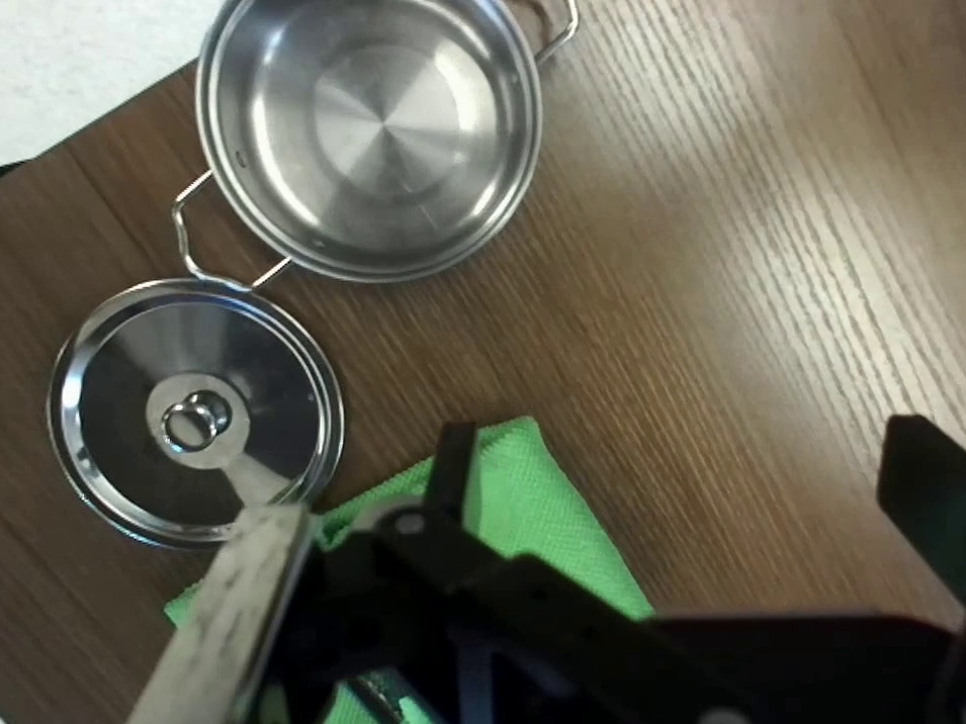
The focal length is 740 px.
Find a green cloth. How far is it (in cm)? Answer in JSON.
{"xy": [538, 522], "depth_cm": 24.9}
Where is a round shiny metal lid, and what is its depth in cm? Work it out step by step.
Location: (196, 395)
Edges: (64, 466), (319, 348)
Span in the image = √((319 - 64)² + (466 - 348)²) = 281 px
Real span ≈ 9.9 cm
Depth = focal length · real span / span in the image = 740 · 9.9 / 281 = 26.1 cm
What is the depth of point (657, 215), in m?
0.263
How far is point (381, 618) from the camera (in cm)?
10.9
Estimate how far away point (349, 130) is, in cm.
24.2
